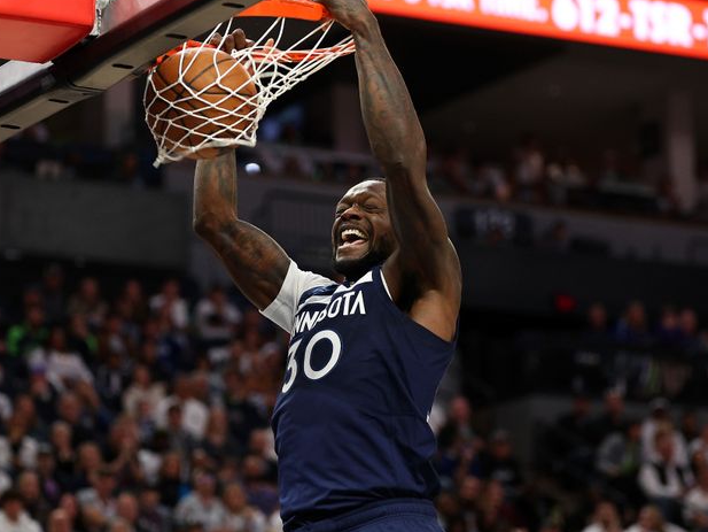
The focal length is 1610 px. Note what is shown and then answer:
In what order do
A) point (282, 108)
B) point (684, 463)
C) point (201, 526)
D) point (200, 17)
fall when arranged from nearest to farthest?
point (200, 17)
point (201, 526)
point (684, 463)
point (282, 108)

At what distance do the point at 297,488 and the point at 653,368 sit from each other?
49.8 feet

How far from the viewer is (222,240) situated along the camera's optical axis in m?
5.15

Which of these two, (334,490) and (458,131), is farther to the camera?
(458,131)

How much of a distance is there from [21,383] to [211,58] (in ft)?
32.8

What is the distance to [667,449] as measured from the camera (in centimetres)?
1647

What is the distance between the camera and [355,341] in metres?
4.49

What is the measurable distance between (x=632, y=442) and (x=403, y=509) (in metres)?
12.9

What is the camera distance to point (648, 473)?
16434mm

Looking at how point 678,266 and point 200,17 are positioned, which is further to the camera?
point 678,266

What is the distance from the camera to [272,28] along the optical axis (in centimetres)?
486

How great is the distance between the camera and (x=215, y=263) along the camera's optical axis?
20384 millimetres

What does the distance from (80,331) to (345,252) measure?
10.9 m

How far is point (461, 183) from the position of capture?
74.5ft

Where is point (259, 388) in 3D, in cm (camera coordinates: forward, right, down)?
(1546, -90, 118)

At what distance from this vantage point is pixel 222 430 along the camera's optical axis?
46.4ft

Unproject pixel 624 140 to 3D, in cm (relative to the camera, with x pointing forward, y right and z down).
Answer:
(2793, 467, -216)

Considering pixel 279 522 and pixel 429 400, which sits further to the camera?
pixel 279 522

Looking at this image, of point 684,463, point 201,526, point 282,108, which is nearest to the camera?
point 201,526

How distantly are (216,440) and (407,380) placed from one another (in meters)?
9.79

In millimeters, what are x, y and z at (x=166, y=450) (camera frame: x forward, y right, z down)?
(13616, -1585, 1566)

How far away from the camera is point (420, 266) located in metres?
4.42

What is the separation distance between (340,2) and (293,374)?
1049 mm
